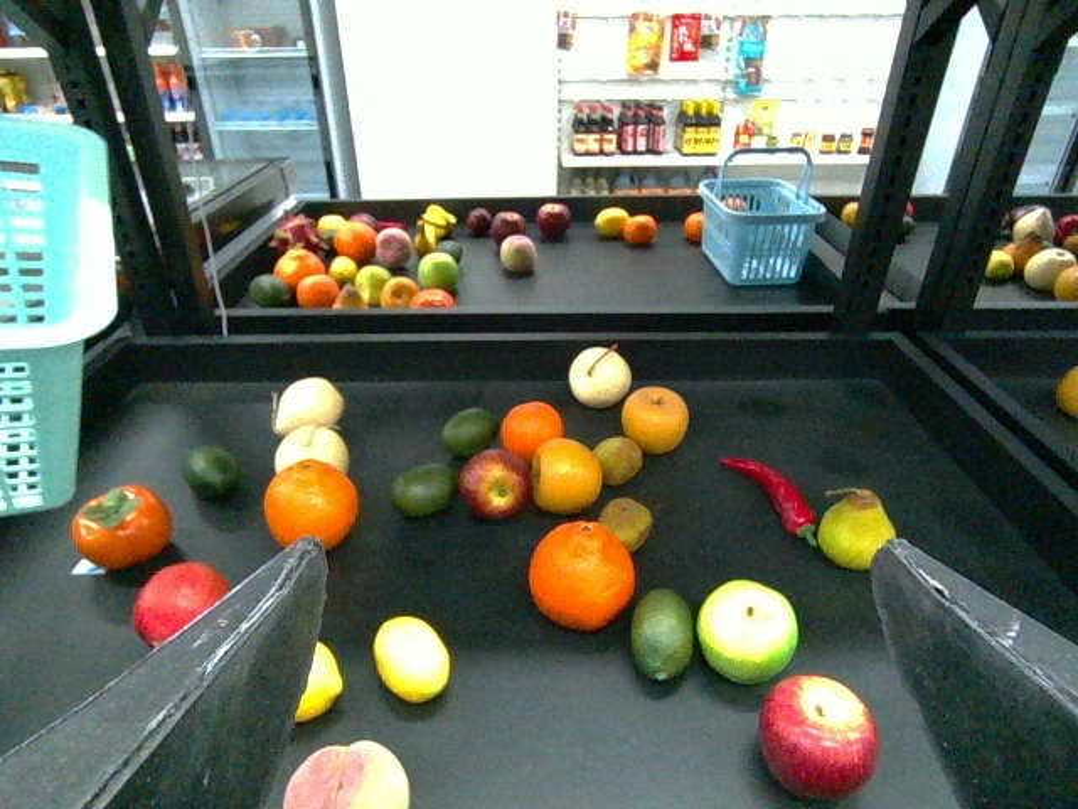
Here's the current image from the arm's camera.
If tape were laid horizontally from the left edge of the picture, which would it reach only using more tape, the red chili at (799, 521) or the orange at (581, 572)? the red chili
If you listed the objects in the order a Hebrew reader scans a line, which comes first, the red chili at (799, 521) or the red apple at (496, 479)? the red chili
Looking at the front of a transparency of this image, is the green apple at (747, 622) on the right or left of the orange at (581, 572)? right
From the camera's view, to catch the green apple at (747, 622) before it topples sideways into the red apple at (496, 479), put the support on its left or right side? left
